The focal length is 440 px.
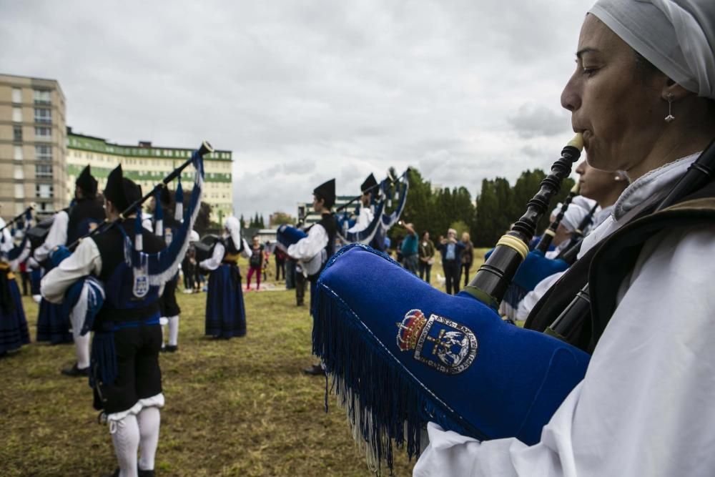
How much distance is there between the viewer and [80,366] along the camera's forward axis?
6.30m

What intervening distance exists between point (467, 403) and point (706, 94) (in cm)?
74

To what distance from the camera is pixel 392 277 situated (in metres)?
1.00

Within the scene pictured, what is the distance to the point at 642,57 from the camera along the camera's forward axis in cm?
86

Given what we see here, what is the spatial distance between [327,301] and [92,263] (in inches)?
122

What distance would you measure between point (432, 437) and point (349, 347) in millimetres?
299

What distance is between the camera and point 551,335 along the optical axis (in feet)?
3.06

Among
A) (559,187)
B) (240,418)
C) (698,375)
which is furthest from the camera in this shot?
(240,418)

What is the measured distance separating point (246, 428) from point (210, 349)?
3466mm

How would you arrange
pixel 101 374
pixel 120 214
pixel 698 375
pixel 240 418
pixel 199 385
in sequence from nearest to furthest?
pixel 698 375 < pixel 101 374 < pixel 120 214 < pixel 240 418 < pixel 199 385

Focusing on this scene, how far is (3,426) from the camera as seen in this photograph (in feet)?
15.2

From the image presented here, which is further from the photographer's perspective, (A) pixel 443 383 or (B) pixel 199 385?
(B) pixel 199 385

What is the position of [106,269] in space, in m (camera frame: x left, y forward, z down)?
(2.01, 3.50, 0.25)

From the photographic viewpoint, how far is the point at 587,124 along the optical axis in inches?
39.1

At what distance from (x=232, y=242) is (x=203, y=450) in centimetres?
487

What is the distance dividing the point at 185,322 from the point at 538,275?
9.07 m

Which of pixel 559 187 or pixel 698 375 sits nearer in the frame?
pixel 698 375

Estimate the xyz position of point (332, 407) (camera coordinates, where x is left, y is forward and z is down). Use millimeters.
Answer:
(307, 5293, 2053)

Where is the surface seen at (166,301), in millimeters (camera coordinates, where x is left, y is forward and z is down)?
(3278, 7488, 1078)

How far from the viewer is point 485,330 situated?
2.83 feet

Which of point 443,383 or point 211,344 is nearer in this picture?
point 443,383

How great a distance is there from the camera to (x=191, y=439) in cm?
434

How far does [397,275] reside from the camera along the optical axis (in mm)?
1004
